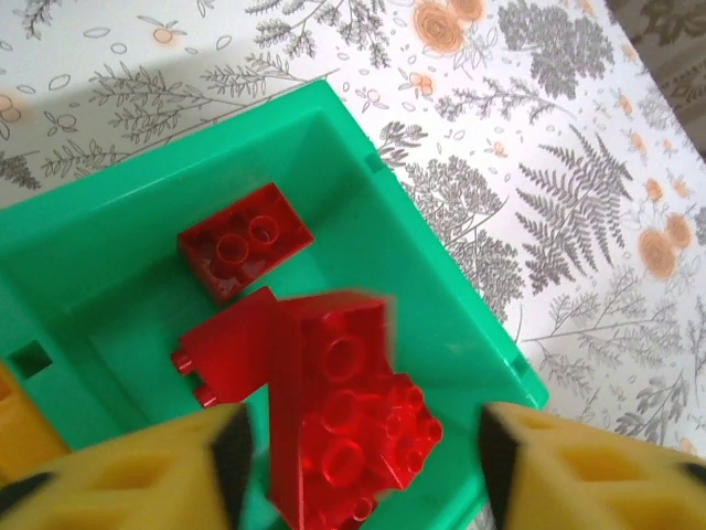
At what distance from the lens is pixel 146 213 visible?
133mm

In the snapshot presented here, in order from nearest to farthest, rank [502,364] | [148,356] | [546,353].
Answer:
1. [502,364]
2. [148,356]
3. [546,353]

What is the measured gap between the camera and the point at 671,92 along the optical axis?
444mm

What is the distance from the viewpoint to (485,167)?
280 millimetres

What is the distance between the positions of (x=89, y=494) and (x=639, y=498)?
0.244 ft

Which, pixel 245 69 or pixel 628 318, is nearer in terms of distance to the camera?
pixel 245 69

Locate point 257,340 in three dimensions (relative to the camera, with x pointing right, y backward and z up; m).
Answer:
(-0.037, -0.162, -0.028)

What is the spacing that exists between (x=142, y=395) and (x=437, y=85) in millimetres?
245

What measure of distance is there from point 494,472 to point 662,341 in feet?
0.964

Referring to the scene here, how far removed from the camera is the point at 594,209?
314 millimetres

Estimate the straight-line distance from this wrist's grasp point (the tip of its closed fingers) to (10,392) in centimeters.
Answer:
8.0

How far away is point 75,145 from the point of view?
0.607ft

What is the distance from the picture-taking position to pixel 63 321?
152 mm

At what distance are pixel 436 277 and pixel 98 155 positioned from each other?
0.511 ft

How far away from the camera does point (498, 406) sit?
86 millimetres

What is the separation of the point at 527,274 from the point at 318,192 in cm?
16.2

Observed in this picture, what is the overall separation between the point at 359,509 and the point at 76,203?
0.414 ft

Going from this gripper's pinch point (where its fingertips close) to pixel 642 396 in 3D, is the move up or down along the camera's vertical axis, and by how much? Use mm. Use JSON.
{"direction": "down", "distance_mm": 54}

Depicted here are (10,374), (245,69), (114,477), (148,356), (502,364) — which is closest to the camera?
(114,477)

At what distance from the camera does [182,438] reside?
7.4 centimetres

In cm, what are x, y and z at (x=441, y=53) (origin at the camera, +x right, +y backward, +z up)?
(5.8, -29.0, 14.4)

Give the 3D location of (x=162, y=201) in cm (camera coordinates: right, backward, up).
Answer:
(-6.0, -13.3, 2.0)

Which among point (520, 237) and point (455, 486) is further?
point (520, 237)

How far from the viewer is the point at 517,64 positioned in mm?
320

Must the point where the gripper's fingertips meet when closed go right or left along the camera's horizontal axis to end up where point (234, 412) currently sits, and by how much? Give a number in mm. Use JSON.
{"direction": "left", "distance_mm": 27}

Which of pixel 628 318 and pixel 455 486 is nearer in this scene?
pixel 455 486

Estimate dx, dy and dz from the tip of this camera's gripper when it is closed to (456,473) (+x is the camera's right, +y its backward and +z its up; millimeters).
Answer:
(39, -84, -52)
